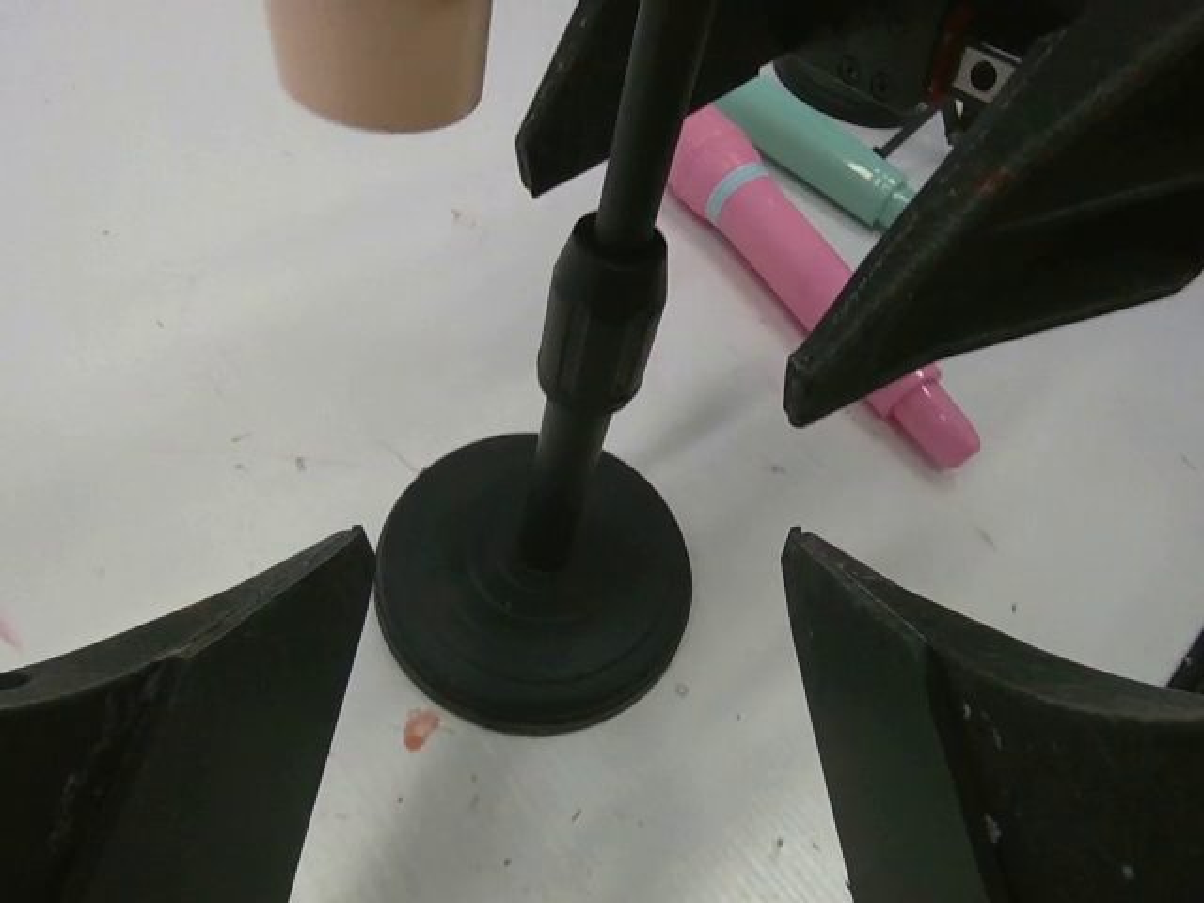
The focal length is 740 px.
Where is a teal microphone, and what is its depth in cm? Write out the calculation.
Pixel: (796, 136)
Opposite edges: (796, 175), (833, 122)
Apparent size = sqrt((833 - 796)^2 + (175 - 122)^2) = 65 px
Real size: about 3.5 cm
Distance from the camera = focal length * real size / apparent size = 740 * 3.5 / 65 = 39.8 cm
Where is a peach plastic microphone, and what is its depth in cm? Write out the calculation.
Pixel: (369, 64)
Opposite edges: (277, 65), (484, 65)
Apparent size = 484 - 277 = 207 px
Real size: about 2.4 cm
Distance from the camera = focal length * real size / apparent size = 740 * 2.4 / 207 = 8.6 cm
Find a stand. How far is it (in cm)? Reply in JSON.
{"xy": [533, 572], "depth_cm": 24.5}
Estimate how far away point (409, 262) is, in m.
0.337
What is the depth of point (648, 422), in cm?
31.2
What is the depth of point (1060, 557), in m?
0.315
